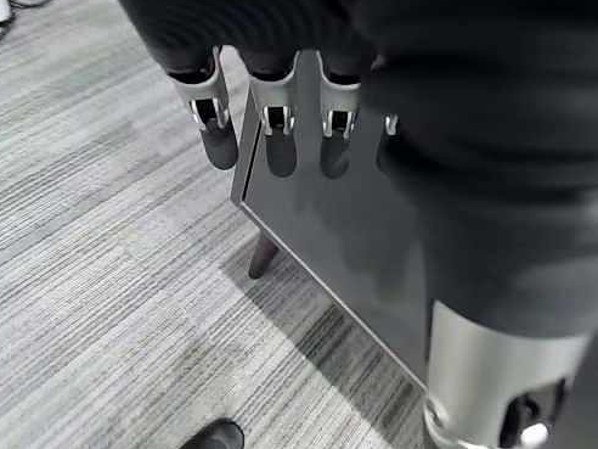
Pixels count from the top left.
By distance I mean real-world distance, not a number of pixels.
Q: From the spot at (500, 323), how far is the spot at (134, 402)?
A: 0.586 meters
Q: Any idea how far the spot at (13, 234) is from the spot at (441, 276)?
A: 0.698 meters
Q: How far from the camera would you say the spot at (13, 234) is?
A: 0.602 meters
Q: How far back from the lens is the spot at (271, 21)?
A: 0.064 meters
Q: how far away is the spot at (274, 420) from the camera in this shot
A: 0.554 meters
Q: whether the spot at (61, 346) is farther from the viewer than the spot at (441, 276)
A: yes
Q: So which is further, the spot at (500, 323) or the spot at (134, 402)?
A: the spot at (134, 402)
Q: How much is the distance from the spot at (274, 420) to the spot at (61, 346)?
A: 0.317 meters
